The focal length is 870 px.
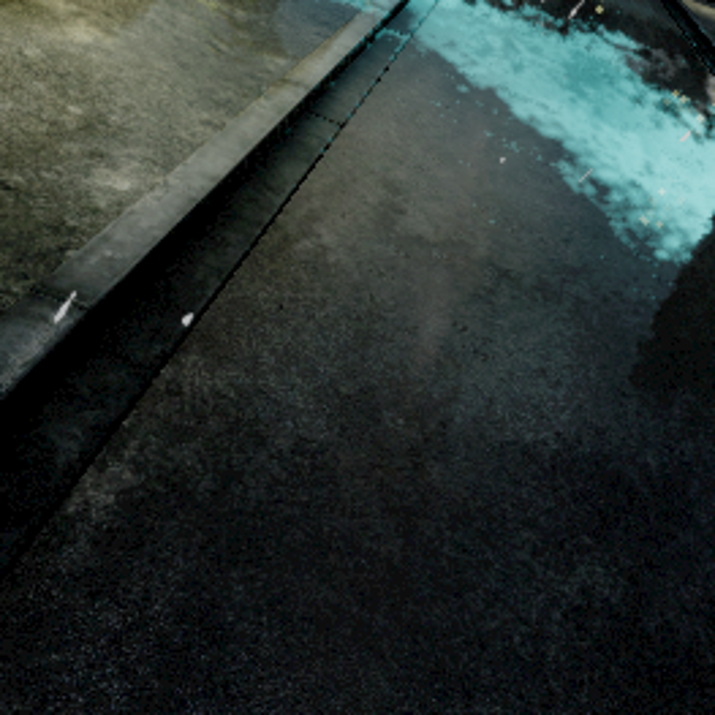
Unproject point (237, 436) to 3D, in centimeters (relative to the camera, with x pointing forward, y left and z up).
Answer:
(466, 62, -43)

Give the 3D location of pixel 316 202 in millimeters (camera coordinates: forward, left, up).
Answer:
(7463, 314, 1298)

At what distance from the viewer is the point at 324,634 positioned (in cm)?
374

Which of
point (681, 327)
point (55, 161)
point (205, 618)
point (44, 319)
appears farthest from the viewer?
point (681, 327)

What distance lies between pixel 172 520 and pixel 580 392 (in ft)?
10.8

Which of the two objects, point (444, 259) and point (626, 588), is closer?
point (626, 588)

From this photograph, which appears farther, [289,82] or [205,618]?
[289,82]

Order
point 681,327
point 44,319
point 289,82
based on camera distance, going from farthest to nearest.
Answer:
point 289,82 → point 681,327 → point 44,319

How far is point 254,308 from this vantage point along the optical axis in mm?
5764

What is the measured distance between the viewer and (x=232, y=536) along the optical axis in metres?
4.06

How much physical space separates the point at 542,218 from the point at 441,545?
5.27 m

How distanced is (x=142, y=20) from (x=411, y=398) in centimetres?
663

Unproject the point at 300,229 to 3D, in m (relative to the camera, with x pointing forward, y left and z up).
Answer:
(6.94, 0.42, 0.99)

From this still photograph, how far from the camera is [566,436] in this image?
222 inches

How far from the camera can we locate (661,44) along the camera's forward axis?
875 inches

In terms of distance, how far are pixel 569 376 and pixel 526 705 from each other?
10.0ft

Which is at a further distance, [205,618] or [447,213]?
[447,213]

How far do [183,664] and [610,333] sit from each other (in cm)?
487

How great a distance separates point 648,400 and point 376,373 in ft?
7.29

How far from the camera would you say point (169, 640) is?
3498mm

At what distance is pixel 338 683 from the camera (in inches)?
140

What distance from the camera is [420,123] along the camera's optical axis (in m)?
10.2

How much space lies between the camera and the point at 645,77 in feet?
57.7
